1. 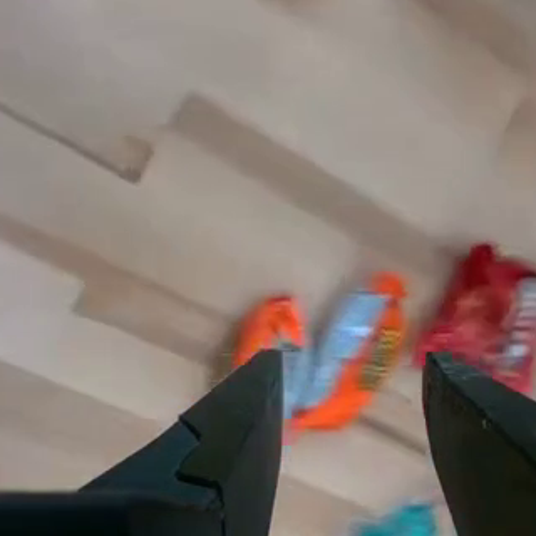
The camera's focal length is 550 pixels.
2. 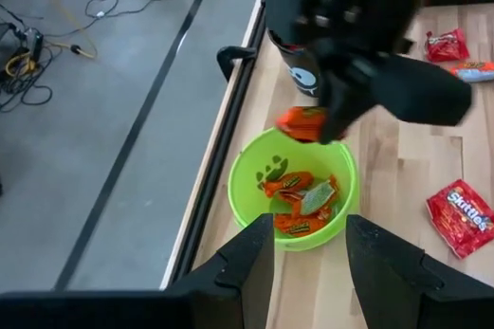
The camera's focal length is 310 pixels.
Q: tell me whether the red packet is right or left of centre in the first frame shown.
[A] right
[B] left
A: [A]
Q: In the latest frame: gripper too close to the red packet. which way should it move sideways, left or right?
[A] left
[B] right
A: [A]
